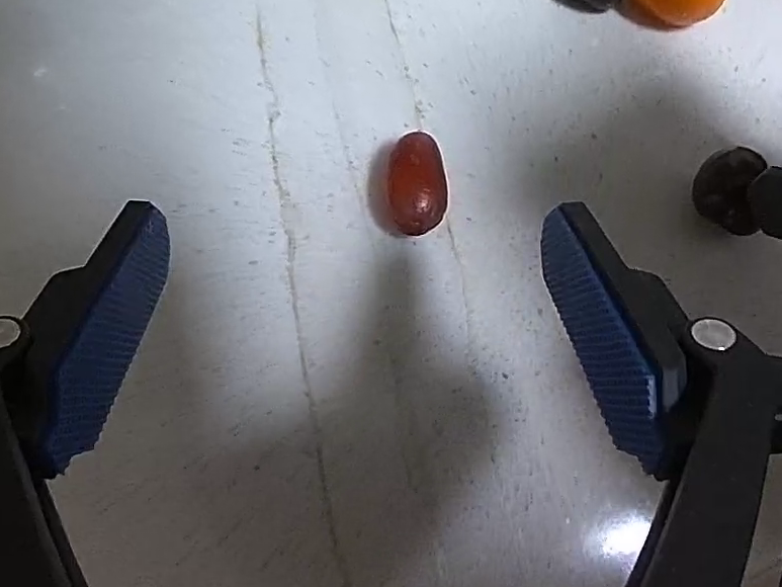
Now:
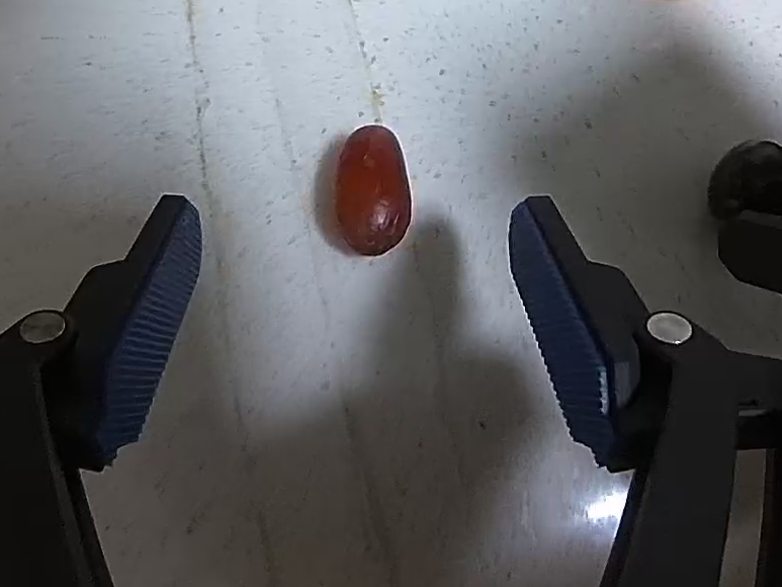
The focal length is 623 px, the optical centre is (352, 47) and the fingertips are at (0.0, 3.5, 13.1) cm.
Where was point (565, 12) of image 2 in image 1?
[575, 43]
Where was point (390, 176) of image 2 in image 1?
[432, 171]
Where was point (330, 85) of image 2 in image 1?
[380, 101]
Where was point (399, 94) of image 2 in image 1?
[436, 110]
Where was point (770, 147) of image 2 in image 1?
[745, 152]
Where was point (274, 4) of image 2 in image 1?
[331, 34]
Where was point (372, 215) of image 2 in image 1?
[417, 200]
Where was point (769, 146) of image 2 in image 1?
[744, 151]
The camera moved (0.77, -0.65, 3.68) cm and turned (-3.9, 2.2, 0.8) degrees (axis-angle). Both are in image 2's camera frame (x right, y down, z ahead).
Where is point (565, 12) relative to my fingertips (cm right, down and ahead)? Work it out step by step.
Same point in image 1: (575, 43)
Lens distortion: too large to triangulate
Depth by eye ≈ 18.8 cm
Right of the camera ≈ 6.7 cm
Down from the camera ≈ -1.1 cm
Offset = (right, down, depth) - fingertips = (6.7, -1.1, 18.8) - (0.0, 3.5, 13.1) = (6.7, -4.6, 5.7) cm
Would closing now pinch that exact spot? no
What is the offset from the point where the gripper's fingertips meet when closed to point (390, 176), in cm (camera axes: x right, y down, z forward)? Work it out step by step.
Same point in image 1: (432, 171)
Lens distortion: small
With the camera's turn undone = (432, 171) rotated by (3.9, -2.2, -0.8) degrees = (408, 126)
Parallax in y = 126 - 176 = -50 px
Pixels from centre = 126 - 47 = 79 px
Depth = (focal length * move down - pixels from centre * move ahead) / parallax = (623 * (-0.65) - 79 * 3.68) / (-50) = (-404.95 - 290.72) / (-50) = -695.67 / (-50) = 13.9 cm
Right of the camera = (x - centre x) * depth / focal length = (390 - 352) * 13.9 / 623 = 0.8 cm
Down from the camera = (y - centre y) * depth / focal length = (176 - 47) * 13.9 / 623 = 2.9 cm
Offset = (right, down, depth) - fingertips = (0.8, 2.9, 13.9) - (0.0, 3.5, 13.1) = (0.8, -0.6, 0.8) cm
Would closing now pinch that exact spot? maybe
